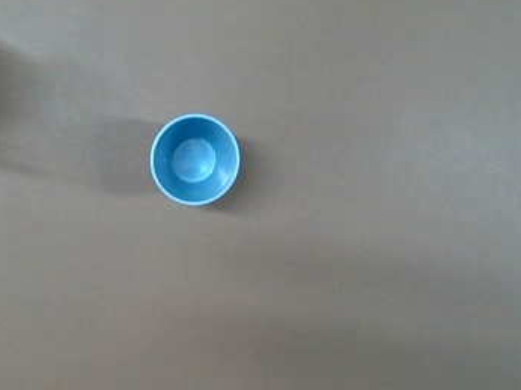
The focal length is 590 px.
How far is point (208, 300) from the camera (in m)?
0.633
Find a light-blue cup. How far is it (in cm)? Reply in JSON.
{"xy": [196, 157], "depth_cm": 60.4}
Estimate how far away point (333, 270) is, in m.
0.632
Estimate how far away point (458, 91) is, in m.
0.611
